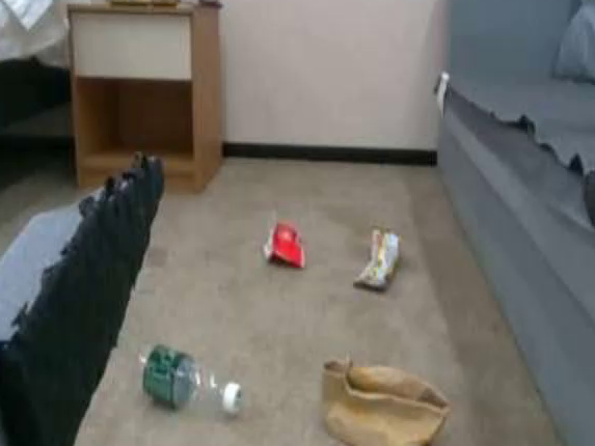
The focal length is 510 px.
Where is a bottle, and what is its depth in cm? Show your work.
Position in the image: (173, 380)
Endpoints: (142, 362), (238, 410)
Apparent size = sqrt((238 - 142)^2 + (410 - 362)^2) = 107 px
True size ≈ 16.1 cm
Depth = focal length * true size / apparent size = 510 * 16.1 / 107 = 76.7 cm
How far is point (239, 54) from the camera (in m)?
1.942
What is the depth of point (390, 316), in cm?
104.8
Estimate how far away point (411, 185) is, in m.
1.788
